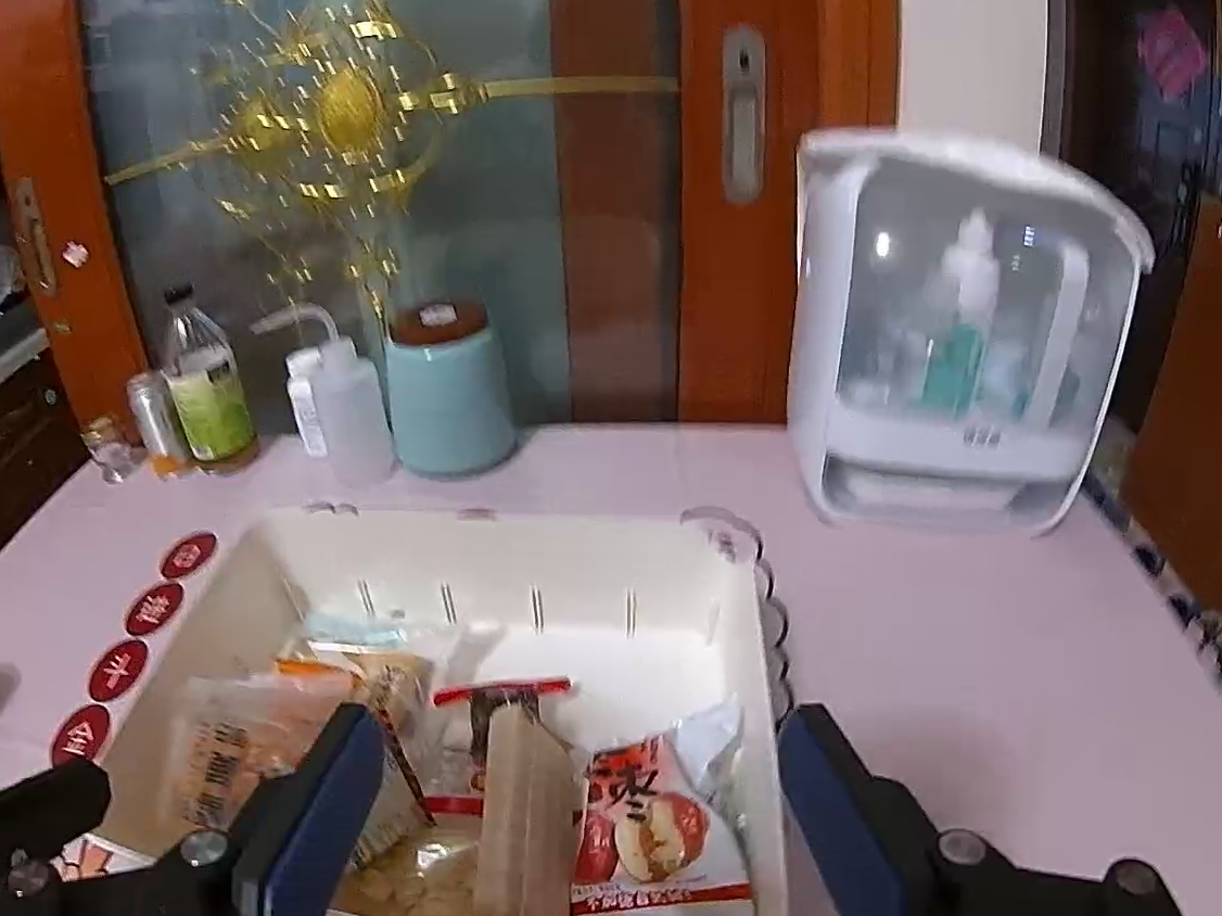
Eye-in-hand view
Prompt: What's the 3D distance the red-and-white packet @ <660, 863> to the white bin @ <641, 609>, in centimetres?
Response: The white bin @ <641, 609> lies at a distance from the red-and-white packet @ <660, 863> of about 18.2 cm.

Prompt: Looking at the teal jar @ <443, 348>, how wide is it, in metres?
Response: The teal jar @ <443, 348> has a width of 0.101 m.

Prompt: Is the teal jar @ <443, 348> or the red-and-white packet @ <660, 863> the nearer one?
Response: Between the teal jar @ <443, 348> and the red-and-white packet @ <660, 863>, the one more in the foreground is the red-and-white packet.

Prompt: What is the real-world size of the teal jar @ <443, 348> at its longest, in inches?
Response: Based on the photo, the length of the teal jar @ <443, 348> is estimated at 6.0 in.

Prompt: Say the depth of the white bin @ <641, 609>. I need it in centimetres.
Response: Seen from the camera, the white bin @ <641, 609> lies at a depth of 41.2 cm.

